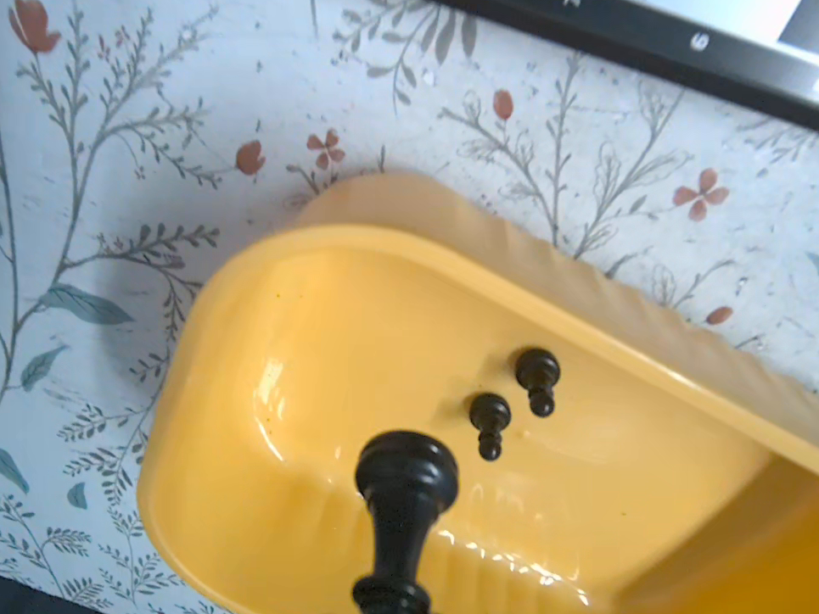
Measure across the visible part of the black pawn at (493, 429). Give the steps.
Physical size ≈ 2.2 cm
Edges: (483, 394), (501, 452)
Apparent size = sqrt((501 - 483)^2 + (452 - 394)^2) = 61 px
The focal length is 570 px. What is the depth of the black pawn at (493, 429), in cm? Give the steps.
Distance from the camera = focal length * physical size / apparent size = 570 * 2.2 / 61 = 20.6 cm
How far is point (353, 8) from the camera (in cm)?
15.9
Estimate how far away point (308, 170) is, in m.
0.186
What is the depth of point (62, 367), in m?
0.255
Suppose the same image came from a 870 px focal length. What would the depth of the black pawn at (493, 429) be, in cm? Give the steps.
Distance from the camera = focal length * physical size / apparent size = 870 * 2.2 / 61 = 31.4 cm
